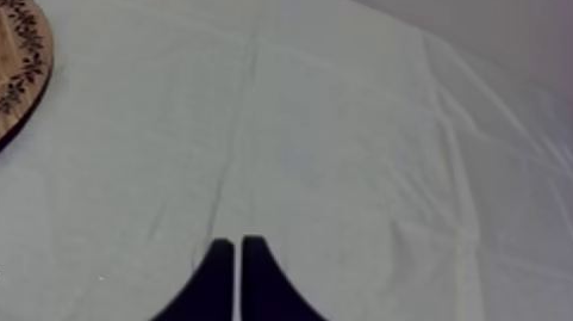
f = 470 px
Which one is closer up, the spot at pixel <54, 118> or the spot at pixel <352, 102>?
The spot at pixel <54, 118> is closest.
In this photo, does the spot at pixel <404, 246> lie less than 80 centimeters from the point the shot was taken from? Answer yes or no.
Yes.
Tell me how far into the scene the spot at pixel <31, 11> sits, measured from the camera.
Depth: 38.3 centimeters.
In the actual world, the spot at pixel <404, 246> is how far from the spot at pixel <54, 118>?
About 28.9 centimeters apart.
